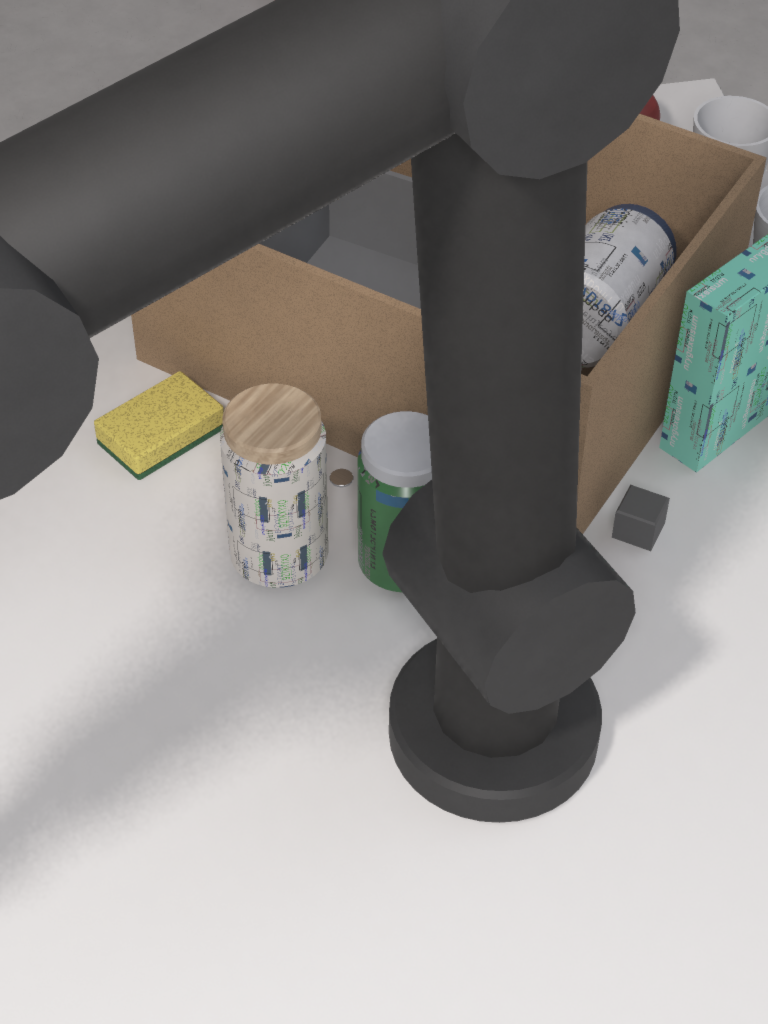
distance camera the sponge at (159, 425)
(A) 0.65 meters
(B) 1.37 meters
B
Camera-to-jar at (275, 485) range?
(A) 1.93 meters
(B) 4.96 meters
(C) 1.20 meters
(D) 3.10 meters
C
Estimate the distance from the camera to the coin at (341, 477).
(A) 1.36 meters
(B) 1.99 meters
A
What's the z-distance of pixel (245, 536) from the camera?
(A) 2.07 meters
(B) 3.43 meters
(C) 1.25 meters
C
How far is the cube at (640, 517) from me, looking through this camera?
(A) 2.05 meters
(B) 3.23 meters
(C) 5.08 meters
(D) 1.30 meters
D
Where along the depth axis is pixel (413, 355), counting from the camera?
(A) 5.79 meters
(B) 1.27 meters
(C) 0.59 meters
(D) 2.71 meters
B
